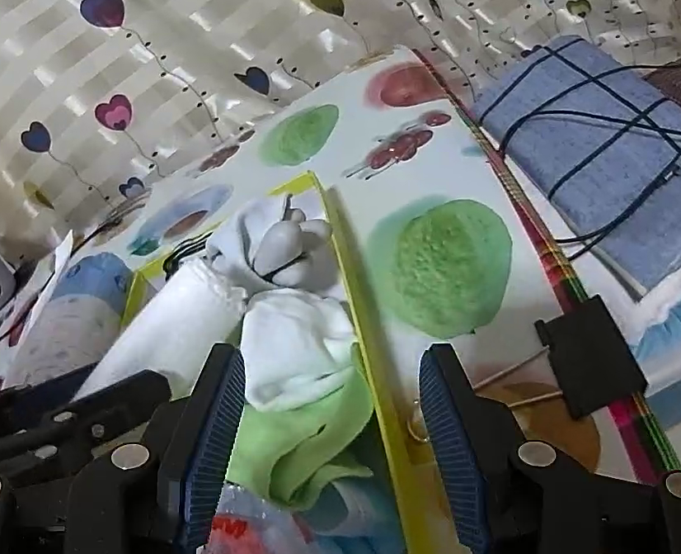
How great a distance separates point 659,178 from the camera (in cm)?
43.8

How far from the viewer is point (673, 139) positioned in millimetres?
447

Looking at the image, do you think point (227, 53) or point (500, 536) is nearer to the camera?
point (500, 536)

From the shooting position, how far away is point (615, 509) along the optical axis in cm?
7.0

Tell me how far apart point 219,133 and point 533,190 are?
42.4cm

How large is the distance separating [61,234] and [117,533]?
0.771 metres

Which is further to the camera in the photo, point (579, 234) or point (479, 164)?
point (579, 234)

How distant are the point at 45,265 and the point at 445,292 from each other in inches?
21.88

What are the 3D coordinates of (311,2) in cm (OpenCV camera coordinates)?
(-3.6, -34.2, 57.2)

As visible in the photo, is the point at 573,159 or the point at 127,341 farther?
the point at 573,159

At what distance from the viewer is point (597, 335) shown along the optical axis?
0.187 metres

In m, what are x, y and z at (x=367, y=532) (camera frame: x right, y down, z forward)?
(0.009, 0.080, 0.144)

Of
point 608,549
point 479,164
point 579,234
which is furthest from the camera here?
point 579,234

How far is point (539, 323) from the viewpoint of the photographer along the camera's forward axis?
8.08 inches

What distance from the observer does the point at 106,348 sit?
0.282 m

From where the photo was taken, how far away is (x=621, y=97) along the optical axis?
1.646ft

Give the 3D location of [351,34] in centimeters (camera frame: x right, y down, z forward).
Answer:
(1.6, -31.0, 60.0)

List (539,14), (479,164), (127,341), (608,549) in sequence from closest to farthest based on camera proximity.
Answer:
1. (608,549)
2. (127,341)
3. (479,164)
4. (539,14)

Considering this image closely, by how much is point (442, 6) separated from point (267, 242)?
19.17 inches

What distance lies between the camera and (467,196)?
0.923 feet

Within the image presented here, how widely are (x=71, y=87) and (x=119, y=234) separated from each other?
248mm

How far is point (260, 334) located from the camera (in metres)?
0.206

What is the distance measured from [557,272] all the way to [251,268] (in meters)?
0.142
